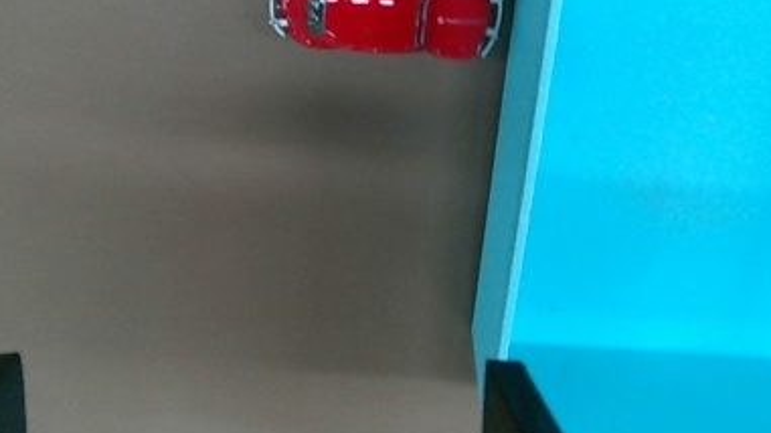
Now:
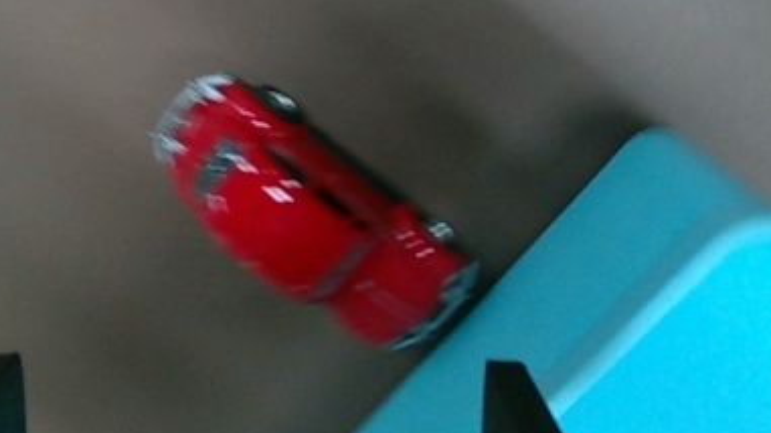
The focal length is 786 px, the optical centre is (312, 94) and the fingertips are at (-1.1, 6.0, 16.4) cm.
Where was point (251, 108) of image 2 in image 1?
out of view
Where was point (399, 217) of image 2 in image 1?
out of view
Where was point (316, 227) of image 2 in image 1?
[392, 5]
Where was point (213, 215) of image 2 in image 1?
[332, 39]
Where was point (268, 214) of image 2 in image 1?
[361, 17]
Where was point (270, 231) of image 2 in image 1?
[368, 25]
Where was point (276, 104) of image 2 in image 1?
out of view
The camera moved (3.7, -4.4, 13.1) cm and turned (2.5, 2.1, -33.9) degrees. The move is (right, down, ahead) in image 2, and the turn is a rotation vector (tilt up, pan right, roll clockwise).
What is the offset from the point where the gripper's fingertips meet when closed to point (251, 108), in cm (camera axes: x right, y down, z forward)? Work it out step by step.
Match in image 1: out of view, so can't triangulate
Estimated depth ≈ 25.5 cm
Right of the camera = (x - centre x) · depth / focal length = (251 - 312) · 25.5 / 786 = -2.0 cm
Down from the camera = (y - centre y) · depth / focal length = (108 - 94) · 25.5 / 786 = 0.5 cm
Offset = (right, down, depth) - fingertips = (-2.0, 0.5, 25.5) - (-1.1, 6.0, 16.4) = (-0.9, -5.5, 9.1) cm
Between the fingers? no
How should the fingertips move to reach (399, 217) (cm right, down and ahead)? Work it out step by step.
Match in image 1: out of view, so can't triangulate
Estimated depth ≈ 26.1 cm
Right of the camera = (x - centre x) · depth / focal length = (399 - 312) · 26.1 / 786 = 2.9 cm
Down from the camera = (y - centre y) · depth / focal length = (217 - 94) · 26.1 / 786 = 4.1 cm
Offset = (right, down, depth) - fingertips = (2.9, 4.1, 26.1) - (-1.1, 6.0, 16.4) = (4.0, -1.9, 9.7) cm
Between the fingers? no
